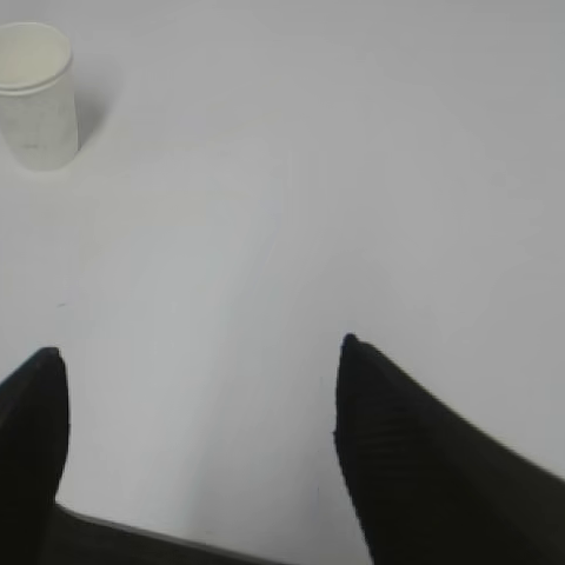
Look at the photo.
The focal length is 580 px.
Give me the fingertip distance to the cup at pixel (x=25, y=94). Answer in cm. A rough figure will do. The distance separating the cup at pixel (x=25, y=94) from the fingertips is 33 centimeters.
